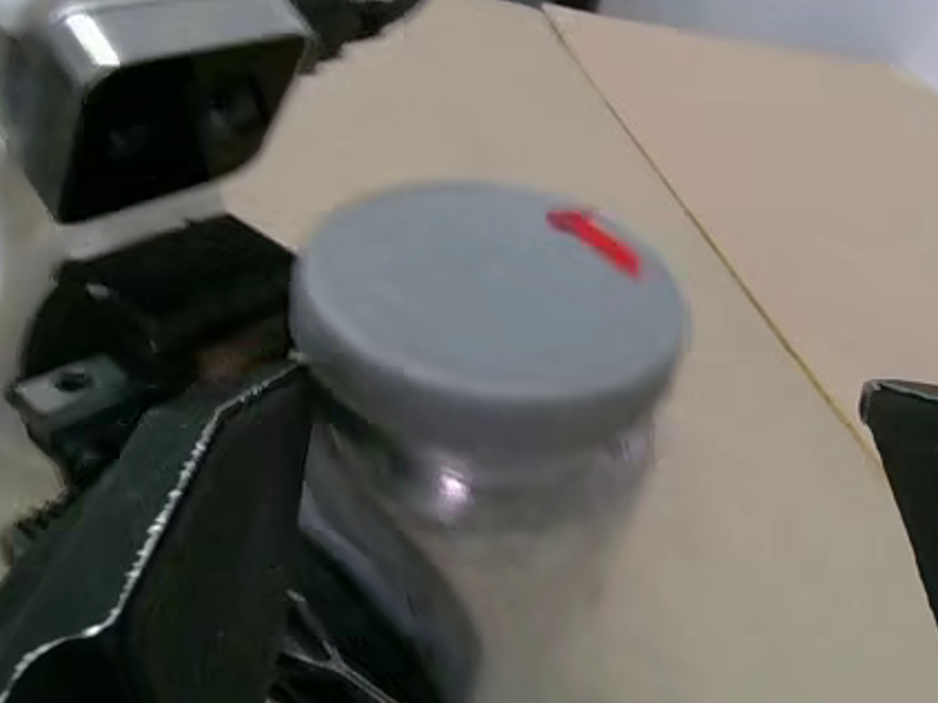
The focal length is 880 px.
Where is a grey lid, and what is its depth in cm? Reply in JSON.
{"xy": [480, 322], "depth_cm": 9.7}
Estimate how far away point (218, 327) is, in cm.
15.3
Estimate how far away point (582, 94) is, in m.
0.60
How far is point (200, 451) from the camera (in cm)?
7.0
